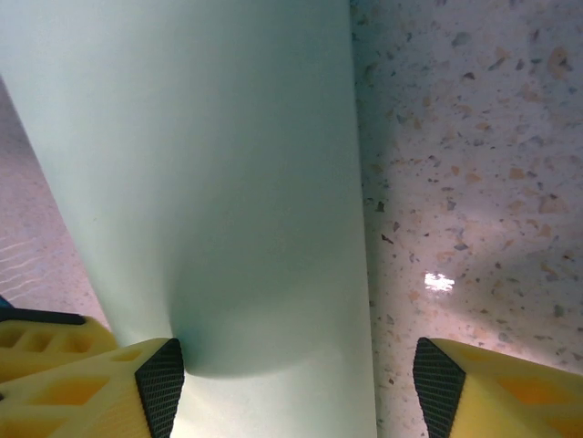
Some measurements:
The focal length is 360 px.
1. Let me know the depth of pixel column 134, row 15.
2.5 inches.
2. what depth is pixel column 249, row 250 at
3.1 inches.
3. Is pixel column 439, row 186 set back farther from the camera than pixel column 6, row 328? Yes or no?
No.
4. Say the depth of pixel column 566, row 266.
3.2 inches.
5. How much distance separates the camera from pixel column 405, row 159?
3.8 inches.
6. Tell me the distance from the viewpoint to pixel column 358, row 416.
4.5 inches.
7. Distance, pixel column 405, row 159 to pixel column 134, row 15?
2.8 inches.
